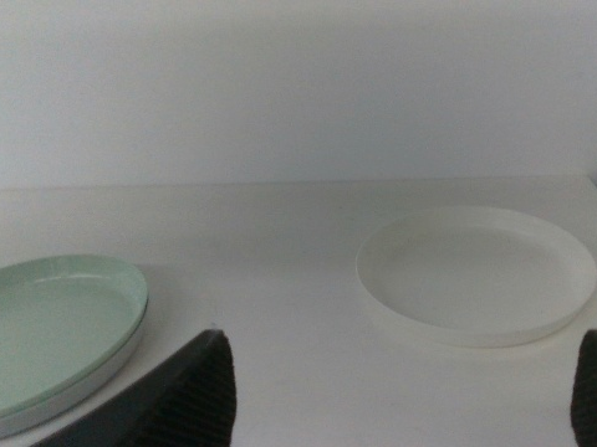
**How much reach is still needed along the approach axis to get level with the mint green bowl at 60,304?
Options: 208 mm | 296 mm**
296 mm

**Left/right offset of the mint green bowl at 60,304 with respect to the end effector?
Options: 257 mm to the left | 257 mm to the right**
257 mm to the left

